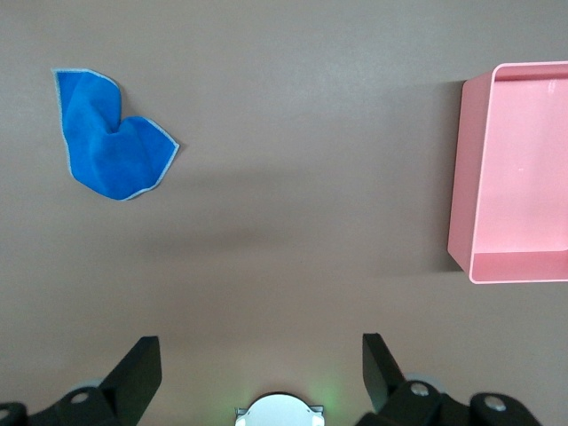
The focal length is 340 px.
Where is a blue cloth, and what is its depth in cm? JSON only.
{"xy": [121, 159], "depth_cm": 55.5}
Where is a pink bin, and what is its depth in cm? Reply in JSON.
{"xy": [509, 203], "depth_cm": 60.5}
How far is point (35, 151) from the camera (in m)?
0.595
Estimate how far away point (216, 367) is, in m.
0.706
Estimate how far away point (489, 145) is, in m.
0.578
